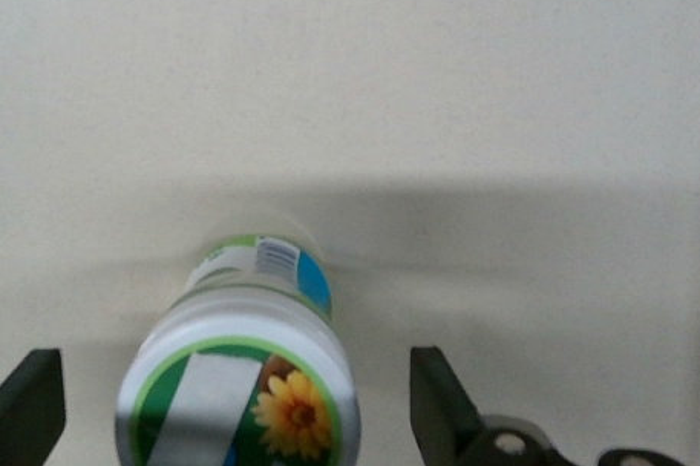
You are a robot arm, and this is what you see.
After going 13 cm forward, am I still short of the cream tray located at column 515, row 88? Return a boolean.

false

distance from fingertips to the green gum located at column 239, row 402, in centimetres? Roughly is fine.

3 cm

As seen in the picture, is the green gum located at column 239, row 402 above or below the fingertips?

below

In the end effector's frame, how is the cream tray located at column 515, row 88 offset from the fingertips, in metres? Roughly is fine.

0.09 m to the right, 0.07 m up, 0.06 m forward

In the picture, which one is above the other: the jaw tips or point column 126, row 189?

point column 126, row 189

